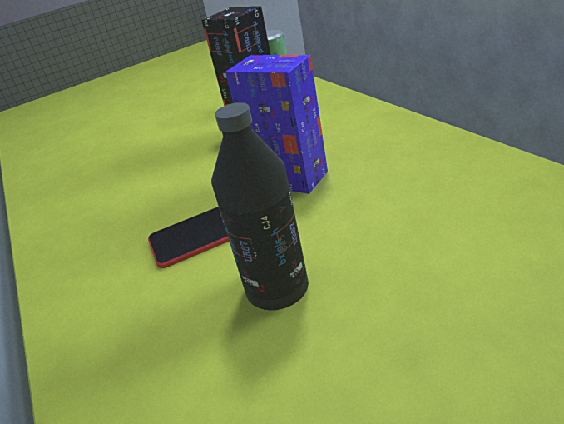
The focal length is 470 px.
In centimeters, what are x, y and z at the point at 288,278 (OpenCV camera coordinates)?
(0.6, 6.6, 46.9)

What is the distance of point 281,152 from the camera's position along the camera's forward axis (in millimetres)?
627

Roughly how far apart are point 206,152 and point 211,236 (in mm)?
253

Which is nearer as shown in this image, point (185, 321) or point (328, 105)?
point (185, 321)

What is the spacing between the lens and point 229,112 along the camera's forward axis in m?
0.394

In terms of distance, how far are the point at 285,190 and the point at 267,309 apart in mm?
135

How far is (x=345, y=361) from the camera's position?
0.423 meters

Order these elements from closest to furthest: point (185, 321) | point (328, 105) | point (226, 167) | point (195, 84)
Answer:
point (226, 167), point (185, 321), point (328, 105), point (195, 84)

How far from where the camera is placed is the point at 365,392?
39.6 cm

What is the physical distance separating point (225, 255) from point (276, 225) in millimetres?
161

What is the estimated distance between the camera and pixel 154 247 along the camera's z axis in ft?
1.960

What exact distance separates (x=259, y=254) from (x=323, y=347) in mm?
103

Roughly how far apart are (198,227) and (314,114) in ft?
0.701

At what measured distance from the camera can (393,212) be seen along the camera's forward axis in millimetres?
582

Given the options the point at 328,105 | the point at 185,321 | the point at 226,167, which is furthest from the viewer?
the point at 328,105

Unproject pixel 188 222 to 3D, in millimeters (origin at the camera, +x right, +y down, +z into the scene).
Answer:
(-126, 14, 629)

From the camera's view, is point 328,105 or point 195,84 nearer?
point 328,105

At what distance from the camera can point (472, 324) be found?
43.2cm

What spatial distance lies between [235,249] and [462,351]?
21.9cm

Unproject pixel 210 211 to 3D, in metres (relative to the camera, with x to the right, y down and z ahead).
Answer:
(-0.099, -0.001, 0.643)

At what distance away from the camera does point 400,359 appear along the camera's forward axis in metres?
0.416

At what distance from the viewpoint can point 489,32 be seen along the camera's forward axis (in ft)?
3.291
